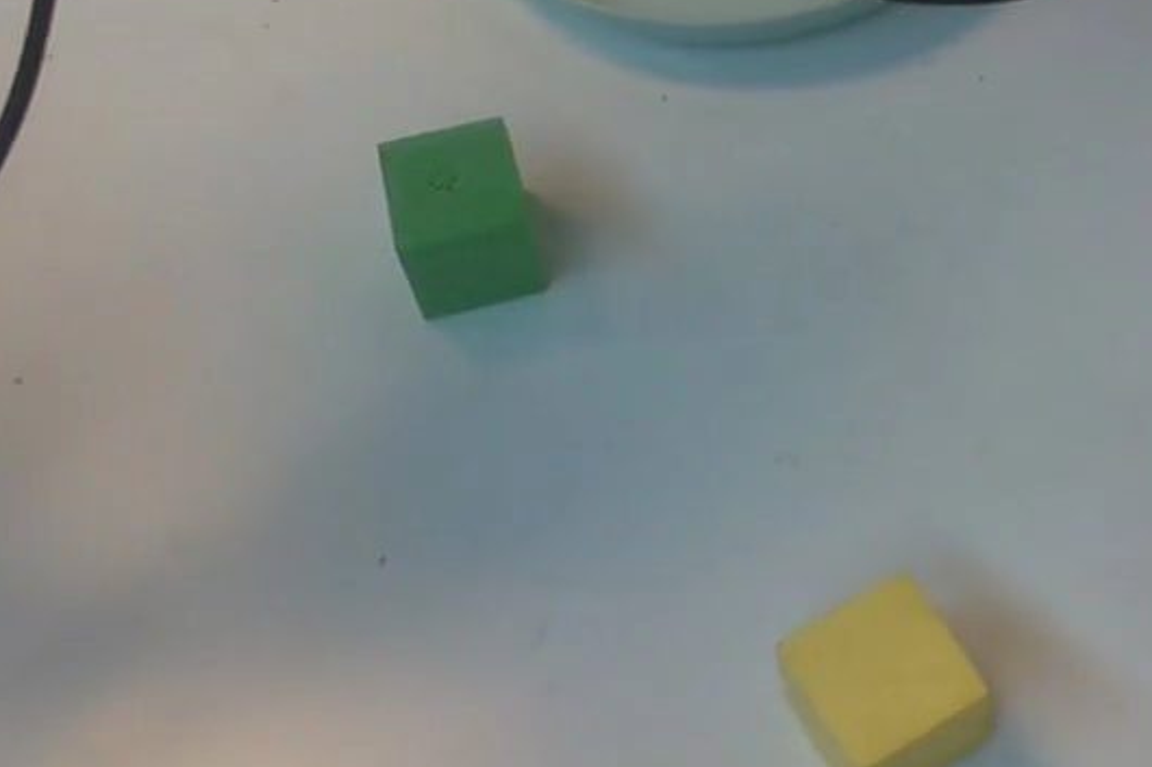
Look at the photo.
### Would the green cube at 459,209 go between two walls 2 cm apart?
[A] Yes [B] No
[B] No

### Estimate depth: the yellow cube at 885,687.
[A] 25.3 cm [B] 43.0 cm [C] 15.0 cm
[B] 43.0 cm

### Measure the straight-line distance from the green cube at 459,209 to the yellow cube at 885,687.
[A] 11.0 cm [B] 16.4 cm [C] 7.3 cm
[B] 16.4 cm

